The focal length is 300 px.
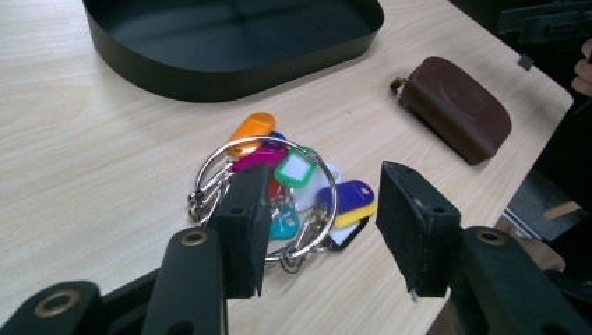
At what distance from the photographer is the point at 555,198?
119.7cm

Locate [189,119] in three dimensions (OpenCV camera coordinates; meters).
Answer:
(-0.075, -0.034, 0.212)

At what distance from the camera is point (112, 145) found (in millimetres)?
183

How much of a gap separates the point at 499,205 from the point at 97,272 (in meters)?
0.297

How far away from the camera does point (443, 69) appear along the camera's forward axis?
11.76 inches

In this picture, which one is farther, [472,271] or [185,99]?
[185,99]

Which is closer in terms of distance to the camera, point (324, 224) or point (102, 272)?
point (102, 272)

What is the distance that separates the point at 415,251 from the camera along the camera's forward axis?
77 mm

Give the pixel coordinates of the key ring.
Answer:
(279,189)

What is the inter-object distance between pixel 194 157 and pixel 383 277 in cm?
14.3

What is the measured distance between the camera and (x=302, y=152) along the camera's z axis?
0.205 metres

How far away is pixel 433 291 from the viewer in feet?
0.255

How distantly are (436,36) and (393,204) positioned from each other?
414mm

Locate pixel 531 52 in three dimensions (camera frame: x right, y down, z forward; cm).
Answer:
(37.3, -18.4, 47.7)

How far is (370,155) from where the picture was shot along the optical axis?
0.248 meters

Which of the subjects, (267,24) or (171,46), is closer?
(171,46)

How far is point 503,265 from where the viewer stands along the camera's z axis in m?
0.059

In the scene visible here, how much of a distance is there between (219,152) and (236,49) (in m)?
0.116
